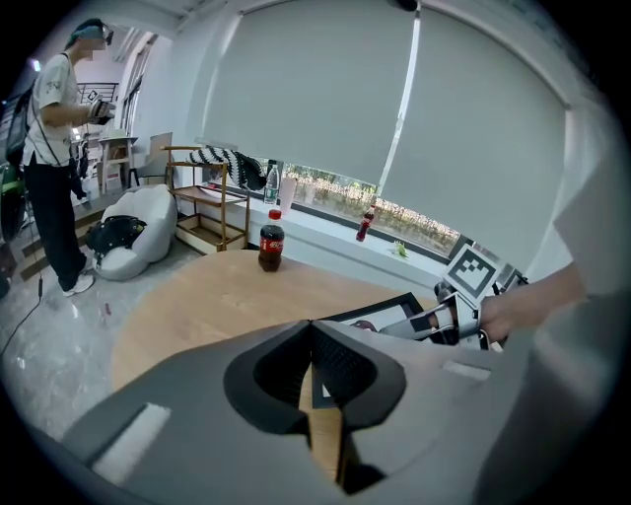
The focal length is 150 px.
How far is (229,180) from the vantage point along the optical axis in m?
1.34

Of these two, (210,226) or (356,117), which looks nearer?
(356,117)

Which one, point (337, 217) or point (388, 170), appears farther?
point (337, 217)

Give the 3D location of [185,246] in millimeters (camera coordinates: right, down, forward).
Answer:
(-1076, -33, 1031)

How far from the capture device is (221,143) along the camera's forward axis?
71.1 cm

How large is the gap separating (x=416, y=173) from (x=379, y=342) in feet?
3.61

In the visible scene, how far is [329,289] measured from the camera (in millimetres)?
392

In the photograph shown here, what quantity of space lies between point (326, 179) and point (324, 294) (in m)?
1.02

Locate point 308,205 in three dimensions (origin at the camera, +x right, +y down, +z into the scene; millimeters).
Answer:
(-44, -381, 1243)

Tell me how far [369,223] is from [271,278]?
2.404ft

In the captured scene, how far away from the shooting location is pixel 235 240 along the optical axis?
1028 millimetres

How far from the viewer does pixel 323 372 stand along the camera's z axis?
0.259ft

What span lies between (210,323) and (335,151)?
109.7 cm

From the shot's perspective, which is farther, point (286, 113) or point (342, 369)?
point (286, 113)

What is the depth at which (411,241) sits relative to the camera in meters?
1.09

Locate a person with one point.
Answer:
[53,148]

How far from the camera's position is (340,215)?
119.3 cm

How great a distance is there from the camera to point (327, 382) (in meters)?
0.07

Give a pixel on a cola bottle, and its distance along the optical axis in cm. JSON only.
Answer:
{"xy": [270, 241], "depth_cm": 34.3}
